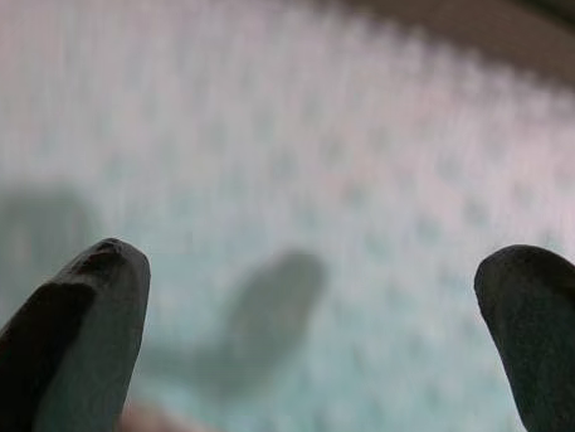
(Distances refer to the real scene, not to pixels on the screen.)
The direct distance between the spot at 529,311 and the spot at 520,407 works out to 2 centimetres.
Measured point to point, the spot at 512,312 and the spot at 106,406 are 7 centimetres apart.
The picture puts the spot at 94,289 at a depth of 8 centimetres.
Along the camera's viewing axis, the spot at 529,311 is 9 centimetres out.
